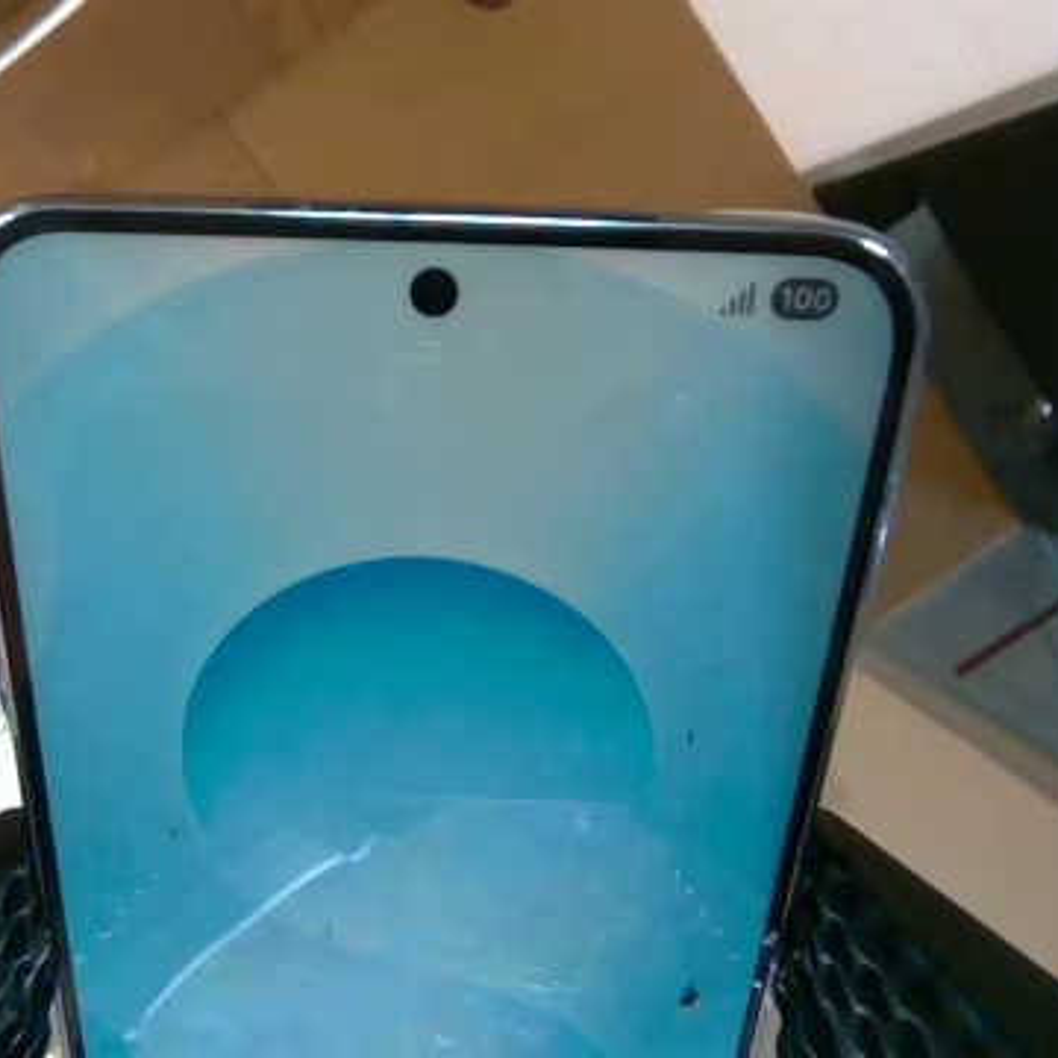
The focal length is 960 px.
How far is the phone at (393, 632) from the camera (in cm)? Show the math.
Real size ≈ 6.9 cm
Edges: (2, 626), (848, 639)
Apparent size = √((848 - 2)² + (639 - 626)²) = 846 px
Depth = focal length × real size / apparent size = 960 × 6.9 / 846 = 7.8 cm
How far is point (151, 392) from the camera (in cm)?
7.0
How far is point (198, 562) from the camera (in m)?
0.07
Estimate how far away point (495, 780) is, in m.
0.08
